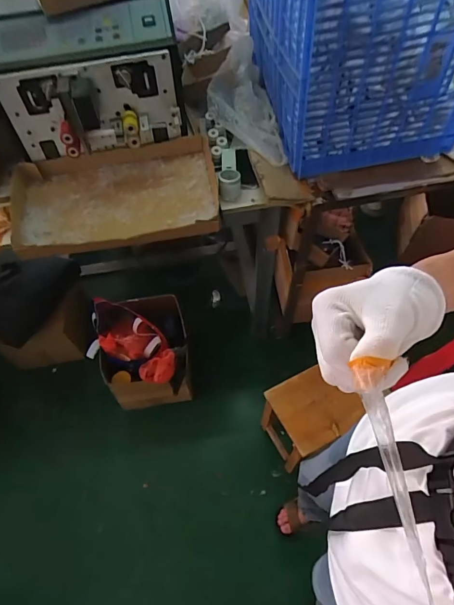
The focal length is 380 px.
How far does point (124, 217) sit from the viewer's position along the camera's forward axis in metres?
0.957

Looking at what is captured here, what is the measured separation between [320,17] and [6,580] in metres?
1.630

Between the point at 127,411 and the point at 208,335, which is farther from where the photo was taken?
the point at 208,335

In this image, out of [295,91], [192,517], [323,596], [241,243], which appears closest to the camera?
[323,596]

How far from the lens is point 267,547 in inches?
44.08

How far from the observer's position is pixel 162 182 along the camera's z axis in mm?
1047

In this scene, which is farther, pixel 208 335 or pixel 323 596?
pixel 208 335

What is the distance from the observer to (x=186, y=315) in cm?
145.5

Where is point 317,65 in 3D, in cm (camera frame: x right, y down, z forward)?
(17.4, -45.8, 80.2)

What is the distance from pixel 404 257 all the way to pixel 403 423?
1.249 m

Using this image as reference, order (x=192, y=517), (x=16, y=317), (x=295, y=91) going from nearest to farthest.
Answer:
(x=295, y=91), (x=192, y=517), (x=16, y=317)

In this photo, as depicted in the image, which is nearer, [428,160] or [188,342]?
[428,160]

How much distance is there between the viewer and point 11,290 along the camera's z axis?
130.7cm

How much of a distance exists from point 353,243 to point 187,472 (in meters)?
0.927

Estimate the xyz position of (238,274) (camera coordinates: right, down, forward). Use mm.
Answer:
(45, -111, 1607)

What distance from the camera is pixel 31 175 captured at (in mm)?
983

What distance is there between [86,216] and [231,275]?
29.72 inches

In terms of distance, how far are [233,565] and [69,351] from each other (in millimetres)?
912

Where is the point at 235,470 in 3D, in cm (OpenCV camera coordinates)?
(2.9, 57.0, 124.1)

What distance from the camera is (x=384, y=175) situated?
3.302 feet

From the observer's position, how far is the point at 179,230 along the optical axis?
90.9 centimetres

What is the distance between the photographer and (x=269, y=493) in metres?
1.200

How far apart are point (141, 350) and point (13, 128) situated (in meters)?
0.650
